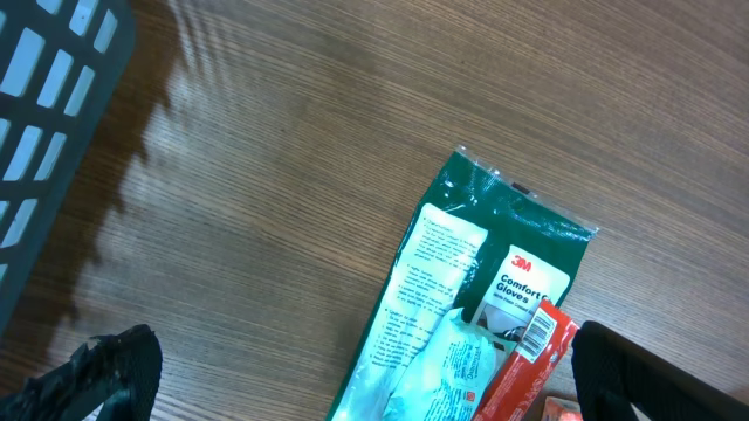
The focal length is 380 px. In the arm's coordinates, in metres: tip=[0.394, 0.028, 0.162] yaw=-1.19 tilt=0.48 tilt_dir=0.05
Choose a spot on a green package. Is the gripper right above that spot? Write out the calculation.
Green package: pixel (489, 253)
Spot straight below the gripper: (333, 258)
Gap right in the picture ≈ 0.110 m
Gap up in the picture ≈ 0.004 m
Picture right, in the arm's axes = (cos(yaw), sin(yaw)) = (cos(-1.19), sin(-1.19)) = (0.372, -0.928)
Picture up, in the arm's axes = (-sin(yaw), cos(yaw)) = (0.928, 0.372)
Move = gap right * picture right + gap up * picture up = 0.110 * (0.372, -0.928) + 0.004 * (0.928, 0.372) = (0.045, -0.101) m
New position = tip + move = (0.394, 0.028) + (0.045, -0.101) = (0.439, -0.073) m
Distance to move = sqrt(0.045^2 + (-0.101)^2) = 0.111 m
Lined up (within 0.02 m)? 0.111 >= 0.02, so no
